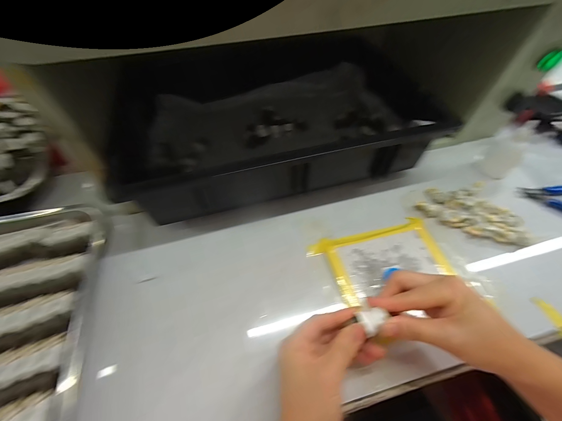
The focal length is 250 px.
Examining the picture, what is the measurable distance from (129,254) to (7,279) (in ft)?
0.411

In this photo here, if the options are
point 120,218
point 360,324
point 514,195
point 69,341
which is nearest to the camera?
point 360,324

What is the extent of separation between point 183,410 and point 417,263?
0.310m

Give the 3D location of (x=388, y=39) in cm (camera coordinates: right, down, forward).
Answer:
(18.8, -29.9, 42.9)

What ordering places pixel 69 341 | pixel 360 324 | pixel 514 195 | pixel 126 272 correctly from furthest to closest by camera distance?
pixel 514 195
pixel 126 272
pixel 69 341
pixel 360 324

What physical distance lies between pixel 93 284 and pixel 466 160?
58.1 centimetres

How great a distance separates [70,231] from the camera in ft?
1.065

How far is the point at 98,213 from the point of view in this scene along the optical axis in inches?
13.71

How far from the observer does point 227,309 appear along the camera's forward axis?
0.293 m

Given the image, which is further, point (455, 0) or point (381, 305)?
point (455, 0)

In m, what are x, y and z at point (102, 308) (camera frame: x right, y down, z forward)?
(-0.199, 0.109, 0.273)

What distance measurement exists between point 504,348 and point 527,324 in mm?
159

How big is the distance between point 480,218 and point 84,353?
1.657ft

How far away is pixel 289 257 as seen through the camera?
328 mm

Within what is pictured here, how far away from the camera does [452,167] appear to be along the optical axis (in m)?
0.439

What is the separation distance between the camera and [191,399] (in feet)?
0.787

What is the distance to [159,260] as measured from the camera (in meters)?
0.314

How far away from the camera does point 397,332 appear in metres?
0.216

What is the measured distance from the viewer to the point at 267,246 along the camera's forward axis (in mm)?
334

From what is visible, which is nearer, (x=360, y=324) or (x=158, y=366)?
(x=360, y=324)

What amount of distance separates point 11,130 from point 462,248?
0.675 m

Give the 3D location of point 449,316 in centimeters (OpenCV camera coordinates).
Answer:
(13.9, 8.7, 20.2)

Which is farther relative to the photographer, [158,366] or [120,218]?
[120,218]
